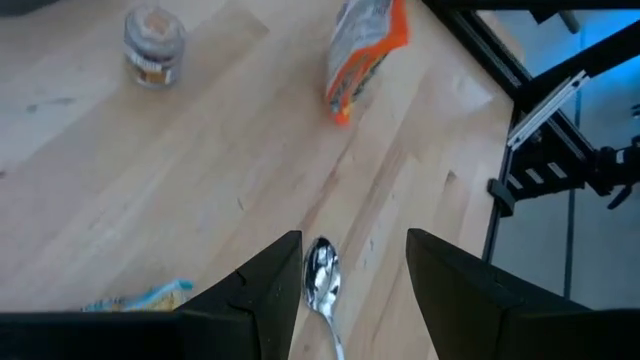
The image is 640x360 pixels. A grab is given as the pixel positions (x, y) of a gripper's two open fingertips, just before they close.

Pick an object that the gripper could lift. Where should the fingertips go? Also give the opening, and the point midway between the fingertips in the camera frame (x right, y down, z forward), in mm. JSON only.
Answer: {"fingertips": [[293, 291], [344, 273]], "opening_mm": 54, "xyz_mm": [-2, 86, 283]}

